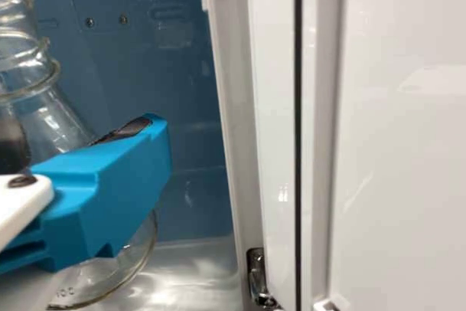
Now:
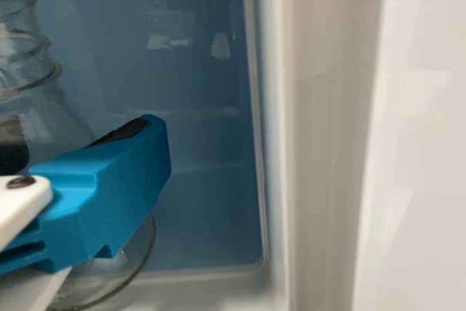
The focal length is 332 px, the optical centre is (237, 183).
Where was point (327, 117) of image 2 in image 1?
[243, 138]
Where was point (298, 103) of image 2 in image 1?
[231, 132]
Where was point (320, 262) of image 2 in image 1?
[249, 211]
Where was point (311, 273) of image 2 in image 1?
[245, 217]
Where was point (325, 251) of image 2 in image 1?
[250, 204]
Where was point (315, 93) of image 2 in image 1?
[237, 128]
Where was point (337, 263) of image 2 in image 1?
[257, 210]
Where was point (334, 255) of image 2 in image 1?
[255, 206]
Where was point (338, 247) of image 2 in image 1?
[256, 201]
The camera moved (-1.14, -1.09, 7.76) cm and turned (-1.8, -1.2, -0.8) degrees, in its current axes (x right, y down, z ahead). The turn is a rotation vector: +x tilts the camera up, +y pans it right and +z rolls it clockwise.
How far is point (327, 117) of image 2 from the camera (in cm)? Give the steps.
In image 1: (243, 138)
Lens distortion: small
Corrected for the turn = (243, 138) rotated by (1.8, 1.2, 0.8) degrees = (251, 127)
Parallax in x = 251 - 327 = -76 px
Pixels from centre = 251 - 237 = 14 px
Depth = (focal length * move right - pixels from centre * move ahead) / parallax = (332 * (-1.14) - 14 * 7.76) / (-76) = (-378.48 - 108.64) / (-76) = -487.12 / (-76) = 6.4 cm
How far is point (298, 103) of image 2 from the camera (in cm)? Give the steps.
In image 1: (231, 132)
Lens distortion: small
Corrected for the turn = (231, 132) rotated by (1.8, 1.2, 0.8) degrees = (239, 121)
Parallax in x = 239 - 298 = -59 px
Pixels from centre = 239 - 237 = 2 px
Depth = (focal length * move right - pixels from centre * move ahead) / parallax = (332 * (-1.14) - 2 * 7.76) / (-59) = (-378.48 - 15.52) / (-59) = -394 / (-59) = 6.7 cm
